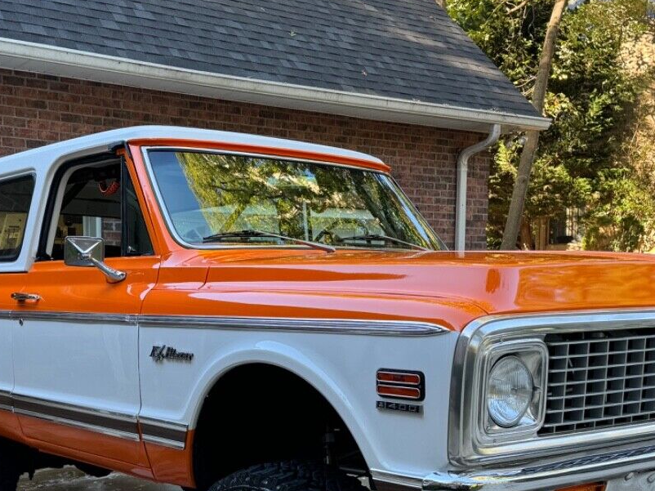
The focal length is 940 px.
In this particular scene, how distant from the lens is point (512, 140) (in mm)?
23313

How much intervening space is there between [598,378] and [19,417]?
2.66m

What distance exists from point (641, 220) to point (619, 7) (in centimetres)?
517

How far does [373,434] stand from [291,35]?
7.82 metres

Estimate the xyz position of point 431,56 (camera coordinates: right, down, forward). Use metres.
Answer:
(1.19, -2.17, 11.29)

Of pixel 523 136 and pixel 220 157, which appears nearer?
pixel 220 157

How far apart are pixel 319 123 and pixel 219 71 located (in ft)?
5.43

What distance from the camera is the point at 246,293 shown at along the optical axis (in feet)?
10.4

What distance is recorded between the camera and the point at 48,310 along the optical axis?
4011mm

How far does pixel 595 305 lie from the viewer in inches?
114

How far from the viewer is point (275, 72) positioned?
9.15 m

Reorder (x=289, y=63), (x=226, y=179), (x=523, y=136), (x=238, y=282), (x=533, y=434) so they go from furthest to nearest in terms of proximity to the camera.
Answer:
1. (x=523, y=136)
2. (x=289, y=63)
3. (x=226, y=179)
4. (x=238, y=282)
5. (x=533, y=434)

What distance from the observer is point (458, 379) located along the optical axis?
249cm

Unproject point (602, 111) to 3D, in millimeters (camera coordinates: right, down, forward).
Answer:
(6593, -3181, 23718)

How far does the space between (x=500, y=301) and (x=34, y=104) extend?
658cm

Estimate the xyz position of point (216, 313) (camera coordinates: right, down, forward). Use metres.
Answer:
(-0.38, 0.23, 3.18)

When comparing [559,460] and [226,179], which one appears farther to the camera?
[226,179]

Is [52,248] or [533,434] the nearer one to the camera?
[533,434]

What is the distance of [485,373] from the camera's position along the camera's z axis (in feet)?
8.29

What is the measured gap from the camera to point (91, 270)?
12.6 feet

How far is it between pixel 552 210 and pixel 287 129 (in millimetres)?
15600

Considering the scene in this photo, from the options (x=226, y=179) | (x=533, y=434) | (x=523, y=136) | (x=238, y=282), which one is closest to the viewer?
(x=533, y=434)

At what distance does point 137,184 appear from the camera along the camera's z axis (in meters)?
3.80
